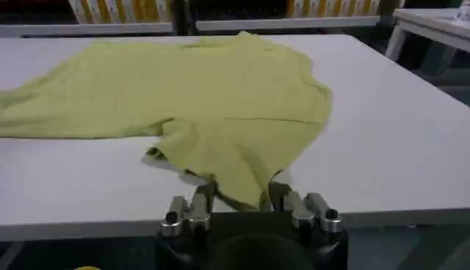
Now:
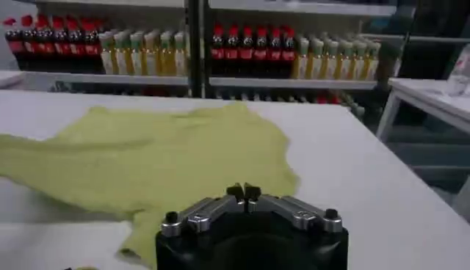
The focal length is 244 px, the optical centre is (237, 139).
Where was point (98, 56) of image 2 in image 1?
[65, 2]
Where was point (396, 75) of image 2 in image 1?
[401, 6]
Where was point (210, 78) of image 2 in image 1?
[197, 22]
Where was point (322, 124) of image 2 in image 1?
[329, 53]
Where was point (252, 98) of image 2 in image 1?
hidden
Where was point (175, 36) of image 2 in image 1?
out of view
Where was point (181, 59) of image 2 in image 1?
[163, 1]
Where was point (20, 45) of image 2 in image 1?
out of view
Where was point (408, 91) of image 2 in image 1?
[417, 20]
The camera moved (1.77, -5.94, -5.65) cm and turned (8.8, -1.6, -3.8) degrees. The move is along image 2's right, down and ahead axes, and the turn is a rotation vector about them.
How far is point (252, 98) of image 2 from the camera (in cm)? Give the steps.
Match in image 1: hidden, so can't triangulate
Estimated depth ~ 140.0 cm
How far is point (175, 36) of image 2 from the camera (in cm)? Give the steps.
Match in image 1: out of view, so can't triangulate
Estimated depth ~ 118.9 cm
